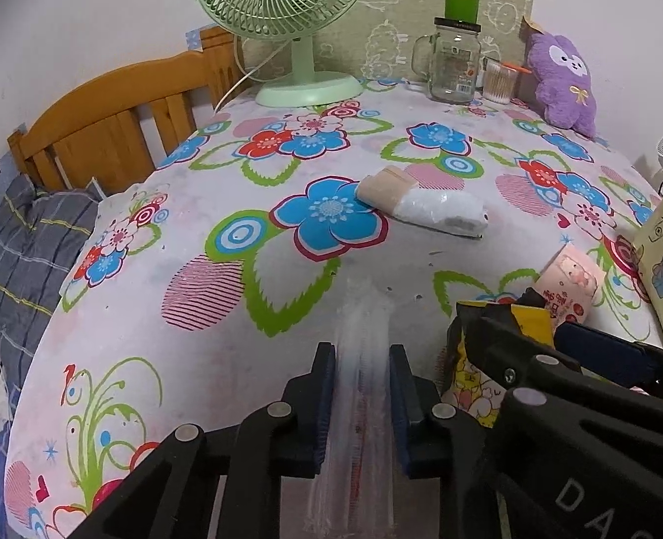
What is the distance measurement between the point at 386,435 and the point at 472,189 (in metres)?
0.205

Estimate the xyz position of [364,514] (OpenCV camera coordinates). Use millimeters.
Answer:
(9, 84, 79)

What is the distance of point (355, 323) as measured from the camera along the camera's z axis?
14.8cm

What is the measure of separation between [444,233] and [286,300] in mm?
112

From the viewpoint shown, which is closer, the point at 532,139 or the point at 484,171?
the point at 484,171

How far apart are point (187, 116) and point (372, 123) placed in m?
0.454

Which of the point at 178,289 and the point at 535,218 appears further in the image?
the point at 535,218

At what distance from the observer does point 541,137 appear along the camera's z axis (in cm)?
32.3

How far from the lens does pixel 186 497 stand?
45mm

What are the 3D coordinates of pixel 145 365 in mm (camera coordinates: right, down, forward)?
(-103, 51, 138)

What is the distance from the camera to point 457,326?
11.8 centimetres

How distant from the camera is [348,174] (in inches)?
9.77

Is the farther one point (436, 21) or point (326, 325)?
point (436, 21)

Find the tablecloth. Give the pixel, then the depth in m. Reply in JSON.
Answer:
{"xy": [196, 235], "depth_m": 0.207}

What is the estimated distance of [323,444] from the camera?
7.0 cm

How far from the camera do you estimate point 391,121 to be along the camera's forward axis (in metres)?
0.333

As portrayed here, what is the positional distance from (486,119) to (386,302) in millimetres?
356

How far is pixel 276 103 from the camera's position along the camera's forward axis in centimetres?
39.3

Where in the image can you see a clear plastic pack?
[362, 374]
